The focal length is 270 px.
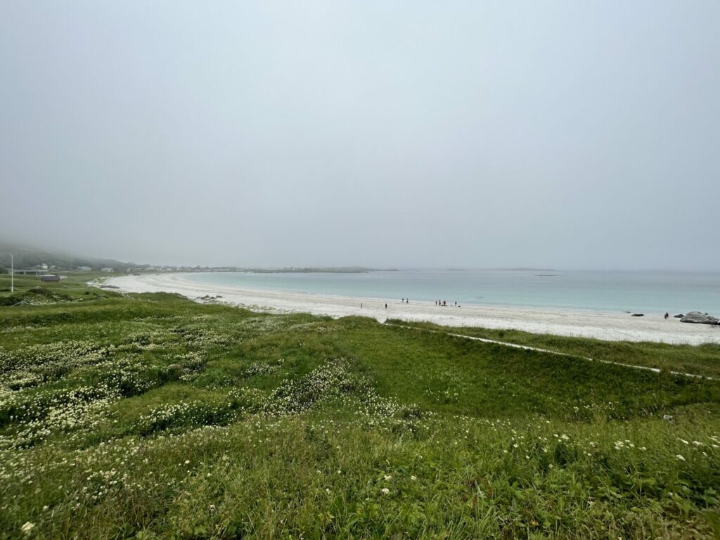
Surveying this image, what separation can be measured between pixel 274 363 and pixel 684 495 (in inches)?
785

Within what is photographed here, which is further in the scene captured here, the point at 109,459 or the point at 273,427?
the point at 273,427

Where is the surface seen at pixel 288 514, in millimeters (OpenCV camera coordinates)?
(-1166, 3993, 4445)

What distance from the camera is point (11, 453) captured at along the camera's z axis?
7.85 metres

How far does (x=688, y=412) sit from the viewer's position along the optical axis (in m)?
13.1

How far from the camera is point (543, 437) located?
25.1 ft

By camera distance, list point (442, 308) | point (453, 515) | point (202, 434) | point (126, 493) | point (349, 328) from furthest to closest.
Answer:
point (442, 308), point (349, 328), point (202, 434), point (126, 493), point (453, 515)

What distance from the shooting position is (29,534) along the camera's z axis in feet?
12.6

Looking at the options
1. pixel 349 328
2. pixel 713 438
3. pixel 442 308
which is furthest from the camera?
pixel 442 308

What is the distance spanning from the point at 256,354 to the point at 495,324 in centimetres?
4145

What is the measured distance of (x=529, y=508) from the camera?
462 centimetres

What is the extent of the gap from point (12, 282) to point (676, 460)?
101750mm

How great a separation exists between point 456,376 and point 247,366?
1502 centimetres

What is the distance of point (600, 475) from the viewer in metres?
5.40

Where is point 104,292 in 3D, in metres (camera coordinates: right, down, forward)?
(-62.54, 5.42, 66.56)

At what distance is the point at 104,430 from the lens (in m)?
10.8

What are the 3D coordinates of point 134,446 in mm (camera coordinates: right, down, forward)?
(-6692, 5252, 8078)

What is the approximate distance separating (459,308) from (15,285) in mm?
112091

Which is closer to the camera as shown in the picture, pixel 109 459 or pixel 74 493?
pixel 74 493

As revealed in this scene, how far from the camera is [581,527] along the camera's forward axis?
4004 mm

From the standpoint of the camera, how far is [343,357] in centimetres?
2231

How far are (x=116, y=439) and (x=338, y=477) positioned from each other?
9135 millimetres

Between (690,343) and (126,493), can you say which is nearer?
(126,493)
